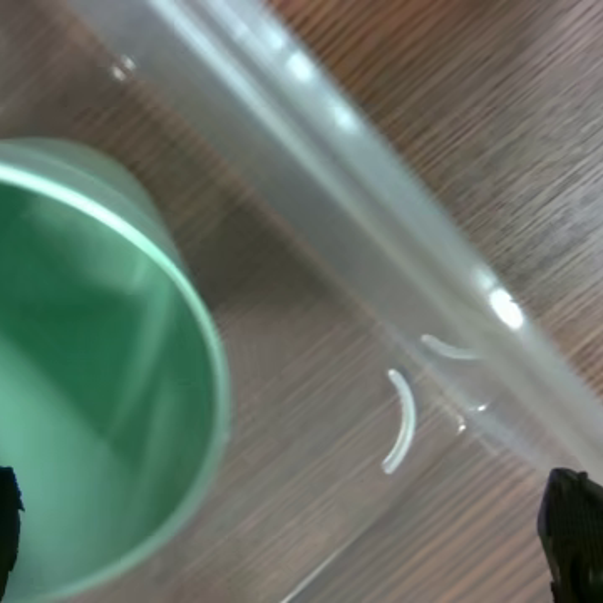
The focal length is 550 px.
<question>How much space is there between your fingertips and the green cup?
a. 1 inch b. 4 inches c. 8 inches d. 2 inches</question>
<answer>b</answer>
